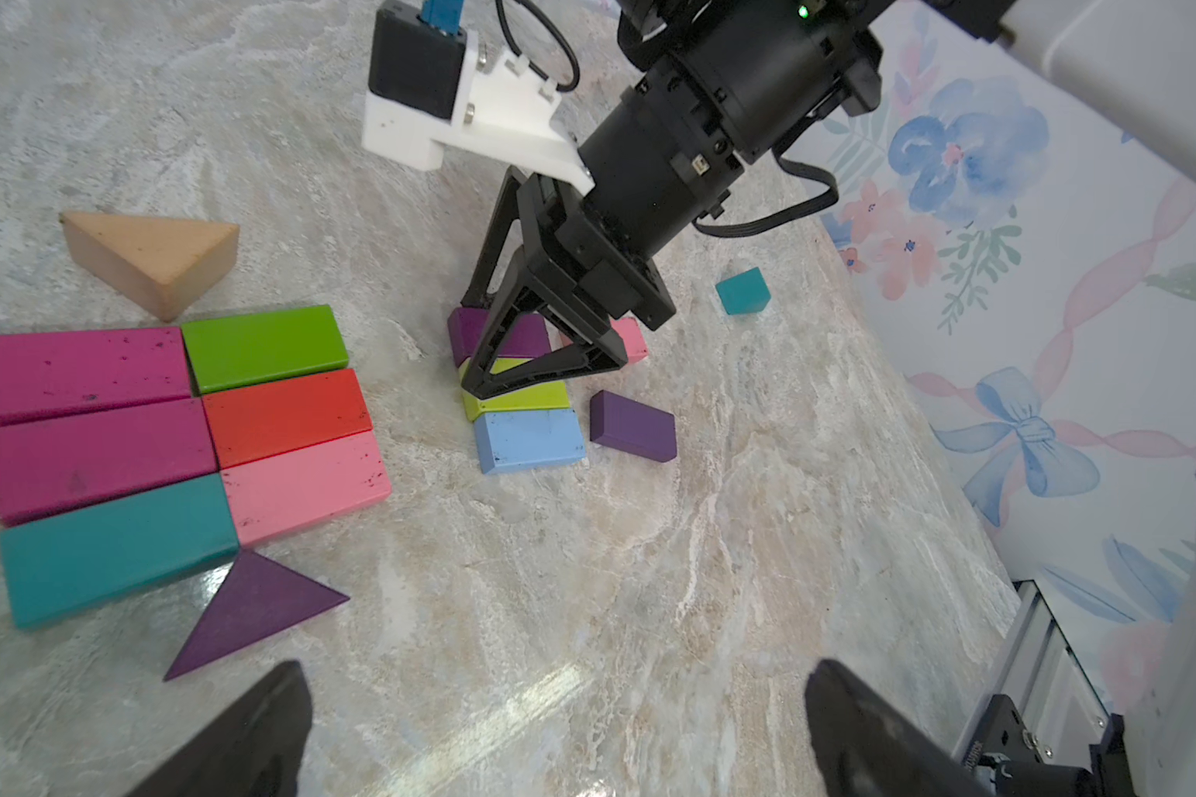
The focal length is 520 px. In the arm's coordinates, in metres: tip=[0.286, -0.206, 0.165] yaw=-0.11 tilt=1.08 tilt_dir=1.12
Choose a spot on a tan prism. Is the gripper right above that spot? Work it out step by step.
Tan prism: pixel (152, 258)
Where the gripper would land: (363, 691)
Error right in the image ≈ -0.112 m
Error up in the image ≈ 0.136 m
Image right, in the arm's axes = (cos(yaw), sin(yaw)) = (cos(-0.11), sin(-0.11)) = (0.994, -0.110)
Image up, in the arm's axes = (-sin(yaw), cos(yaw)) = (0.110, 0.994)
Move = error right · image right + error up · image up = -0.112 · (0.994, -0.110) + 0.136 · (0.110, 0.994) = (-0.096, 0.148) m
Goal = tip + move = (0.286, -0.206) + (-0.096, 0.148) = (0.190, -0.058) m
Distance to move = √((-0.096)² + 0.148²) = 0.176 m
Lined up (within 0.02 m)? 0.176 ≥ 0.02, so no
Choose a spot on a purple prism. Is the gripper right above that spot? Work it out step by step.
Purple prism: pixel (251, 612)
Where the gripper would land: (363, 691)
Error right in the image ≈ -0.048 m
Error up in the image ≈ 0.021 m
Image right, in the arm's axes = (cos(yaw), sin(yaw)) = (cos(-0.11), sin(-0.11)) = (0.994, -0.110)
Image up, in the arm's axes = (-sin(yaw), cos(yaw)) = (0.110, 0.994)
Move = error right · image right + error up · image up = -0.048 · (0.994, -0.110) + 0.021 · (0.110, 0.994) = (-0.045, 0.026) m
Goal = tip + move = (0.286, -0.206) + (-0.045, 0.026) = (0.241, -0.180) m
Distance to move = √((-0.045)² + 0.026²) = 0.052 m
Lined up (within 0.02 m)? 0.052 ≥ 0.02, so no
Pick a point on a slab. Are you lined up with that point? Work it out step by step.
Slab: pixel (94, 460)
Where the gripper would land: (363, 691)
Error right in the image ≈ -0.107 m
Error up in the image ≈ 0.065 m
Image right, in the arm's axes = (cos(yaw), sin(yaw)) = (cos(-0.11), sin(-0.11)) = (0.994, -0.110)
Image up, in the arm's axes = (-sin(yaw), cos(yaw)) = (0.110, 0.994)
Move = error right · image right + error up · image up = -0.107 · (0.994, -0.110) + 0.065 · (0.110, 0.994) = (-0.099, 0.076) m
Goal = tip + move = (0.286, -0.206) + (-0.099, 0.076) = (0.187, -0.130) m
Distance to move = √((-0.099)² + 0.076²) = 0.125 m
Lined up (within 0.02 m)? 0.125 ≥ 0.02, so no
